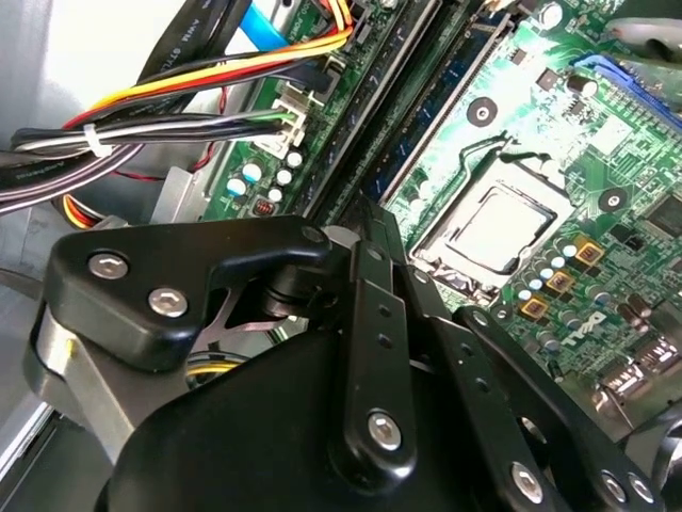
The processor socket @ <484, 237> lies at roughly 19.0 cm from the camera.
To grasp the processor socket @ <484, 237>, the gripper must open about 6.4 cm.
